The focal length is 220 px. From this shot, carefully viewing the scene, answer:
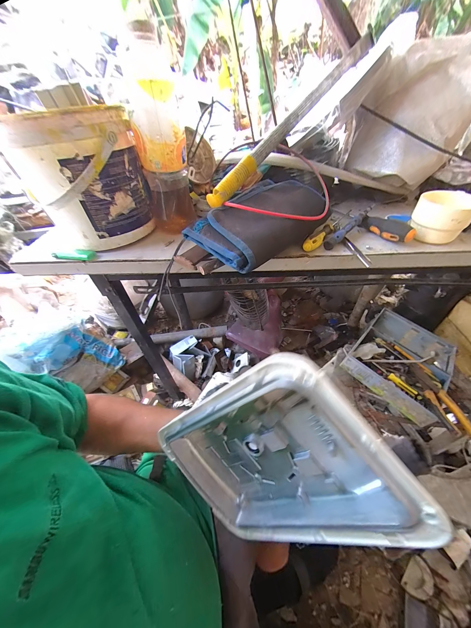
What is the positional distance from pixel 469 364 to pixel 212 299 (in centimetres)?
114.1

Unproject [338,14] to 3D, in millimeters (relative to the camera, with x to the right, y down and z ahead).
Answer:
(212, -619, 447)

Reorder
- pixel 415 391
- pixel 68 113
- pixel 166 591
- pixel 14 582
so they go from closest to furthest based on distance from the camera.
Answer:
pixel 14 582 → pixel 166 591 → pixel 68 113 → pixel 415 391

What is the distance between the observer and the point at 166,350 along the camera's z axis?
1.06 m

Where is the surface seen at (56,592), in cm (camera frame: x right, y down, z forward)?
(-13.6, 21.2, 16.5)

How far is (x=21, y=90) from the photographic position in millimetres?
1382

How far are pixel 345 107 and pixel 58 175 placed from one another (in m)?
0.46

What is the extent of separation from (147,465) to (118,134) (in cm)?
57.2

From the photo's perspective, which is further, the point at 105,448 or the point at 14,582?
the point at 105,448

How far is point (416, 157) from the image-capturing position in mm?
383

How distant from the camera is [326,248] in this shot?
0.38m

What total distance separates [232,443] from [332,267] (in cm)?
31.9

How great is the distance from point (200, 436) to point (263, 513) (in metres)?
0.12

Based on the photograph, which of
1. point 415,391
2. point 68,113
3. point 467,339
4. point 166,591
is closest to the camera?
point 166,591

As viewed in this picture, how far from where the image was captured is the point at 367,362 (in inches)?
22.32

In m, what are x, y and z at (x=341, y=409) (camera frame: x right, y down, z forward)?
(0.078, 0.070, 0.160)

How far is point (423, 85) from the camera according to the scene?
375 mm

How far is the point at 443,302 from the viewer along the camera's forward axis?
36.61 inches

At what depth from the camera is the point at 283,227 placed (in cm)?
33.1

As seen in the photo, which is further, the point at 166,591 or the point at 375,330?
the point at 375,330

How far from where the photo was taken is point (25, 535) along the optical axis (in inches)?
6.37

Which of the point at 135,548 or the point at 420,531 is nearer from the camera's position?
the point at 420,531

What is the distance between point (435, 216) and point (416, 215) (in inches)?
1.30
